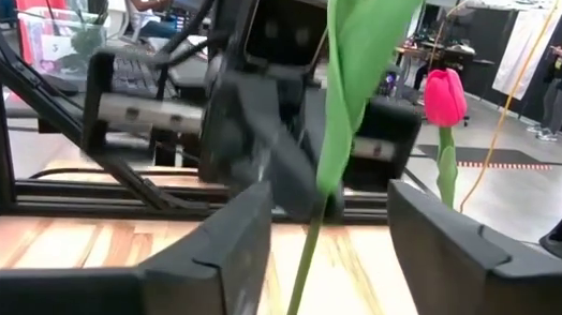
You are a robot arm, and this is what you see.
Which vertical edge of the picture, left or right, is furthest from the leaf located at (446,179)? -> left
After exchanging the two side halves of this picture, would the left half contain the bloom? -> yes
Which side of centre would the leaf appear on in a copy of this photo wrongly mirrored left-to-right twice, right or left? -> right
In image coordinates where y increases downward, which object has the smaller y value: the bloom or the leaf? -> the bloom
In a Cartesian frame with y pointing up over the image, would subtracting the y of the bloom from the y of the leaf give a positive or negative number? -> negative
